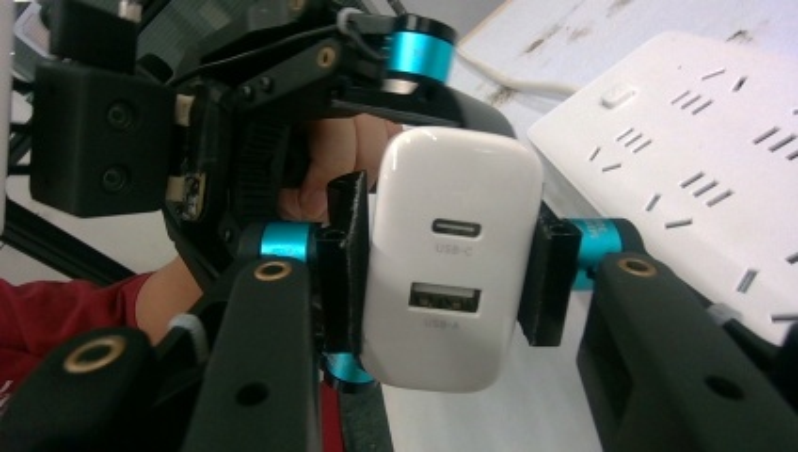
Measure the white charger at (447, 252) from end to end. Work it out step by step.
True size ≈ 5.7 cm
Edge pixels: (428, 391), (465, 130)
Apparent size = sqrt((465 - 428)^2 + (391 - 130)^2) = 264 px
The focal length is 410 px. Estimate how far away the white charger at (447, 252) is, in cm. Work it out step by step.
Distance from the camera = focal length * true size / apparent size = 410 * 5.7 / 264 = 8.9 cm
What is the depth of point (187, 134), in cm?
14.2
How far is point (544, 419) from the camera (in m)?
0.153
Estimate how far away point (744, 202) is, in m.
0.127
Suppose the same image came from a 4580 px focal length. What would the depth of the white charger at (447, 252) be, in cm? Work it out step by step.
Distance from the camera = focal length * true size / apparent size = 4580 * 5.7 / 264 = 98.9 cm
